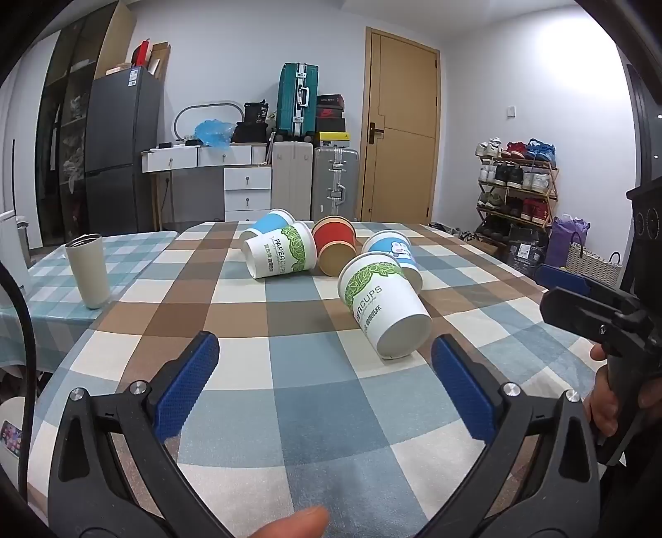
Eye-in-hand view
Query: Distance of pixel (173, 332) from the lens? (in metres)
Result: Approximately 0.238 metres
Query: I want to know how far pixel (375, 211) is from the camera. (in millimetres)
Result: Approximately 3113 millimetres
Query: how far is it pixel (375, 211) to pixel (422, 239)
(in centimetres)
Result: Approximately 259.4 centimetres
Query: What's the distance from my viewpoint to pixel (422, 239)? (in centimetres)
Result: Approximately 61.6 centimetres
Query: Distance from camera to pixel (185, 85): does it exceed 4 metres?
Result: No
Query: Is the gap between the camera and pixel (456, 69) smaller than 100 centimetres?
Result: No
